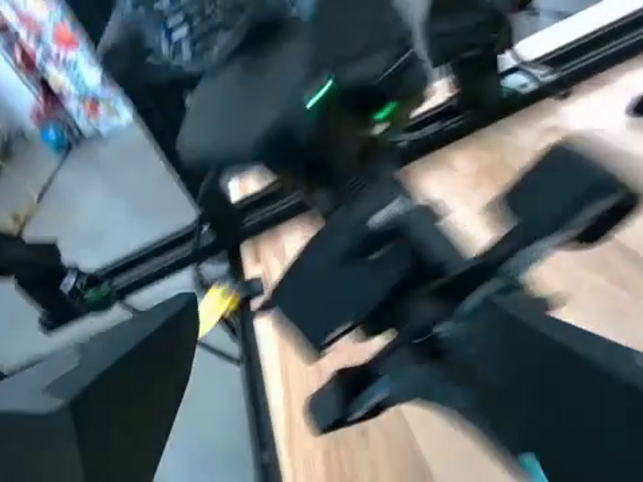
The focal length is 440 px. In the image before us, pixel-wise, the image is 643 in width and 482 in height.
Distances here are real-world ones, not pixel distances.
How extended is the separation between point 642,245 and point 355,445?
0.263 metres

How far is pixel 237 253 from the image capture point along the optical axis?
1.726 feet

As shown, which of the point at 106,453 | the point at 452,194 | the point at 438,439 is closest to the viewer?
the point at 106,453

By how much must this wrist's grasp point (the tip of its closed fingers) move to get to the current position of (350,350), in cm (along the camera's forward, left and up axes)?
(25.4, -1.8, -7.2)

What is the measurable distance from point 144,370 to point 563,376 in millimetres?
75

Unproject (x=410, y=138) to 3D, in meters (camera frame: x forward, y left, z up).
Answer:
(0.537, -0.108, 0.125)

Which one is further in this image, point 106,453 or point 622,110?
point 622,110

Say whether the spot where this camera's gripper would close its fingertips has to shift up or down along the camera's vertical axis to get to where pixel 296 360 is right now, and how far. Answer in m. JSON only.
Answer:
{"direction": "down", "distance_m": 0.085}

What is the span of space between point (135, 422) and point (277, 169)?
0.416 ft

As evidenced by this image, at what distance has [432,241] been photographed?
6.34 inches

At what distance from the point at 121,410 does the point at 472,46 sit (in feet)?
1.684

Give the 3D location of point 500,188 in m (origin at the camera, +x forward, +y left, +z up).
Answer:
(0.447, -0.180, 0.053)

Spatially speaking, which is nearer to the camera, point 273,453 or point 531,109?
point 273,453

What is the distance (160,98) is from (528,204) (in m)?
0.386

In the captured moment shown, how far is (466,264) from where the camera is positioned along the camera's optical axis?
0.159 m

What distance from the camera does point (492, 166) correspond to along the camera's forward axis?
0.476 metres

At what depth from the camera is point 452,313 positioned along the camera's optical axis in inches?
6.58

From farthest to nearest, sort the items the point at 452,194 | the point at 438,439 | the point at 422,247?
the point at 452,194 > the point at 438,439 > the point at 422,247

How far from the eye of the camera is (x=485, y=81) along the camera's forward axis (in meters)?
0.514

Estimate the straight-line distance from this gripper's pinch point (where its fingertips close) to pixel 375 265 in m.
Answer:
0.052

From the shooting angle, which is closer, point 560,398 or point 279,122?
point 560,398

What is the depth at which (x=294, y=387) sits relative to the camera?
13.96 inches

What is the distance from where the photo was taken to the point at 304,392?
13.67 inches

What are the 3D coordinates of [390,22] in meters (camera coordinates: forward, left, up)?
(0.175, -0.027, 0.088)

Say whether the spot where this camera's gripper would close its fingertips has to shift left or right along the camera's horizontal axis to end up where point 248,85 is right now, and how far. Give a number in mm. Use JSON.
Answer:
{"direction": "left", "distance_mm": 35}

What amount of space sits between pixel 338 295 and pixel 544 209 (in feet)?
0.245

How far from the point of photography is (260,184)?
2.012 ft
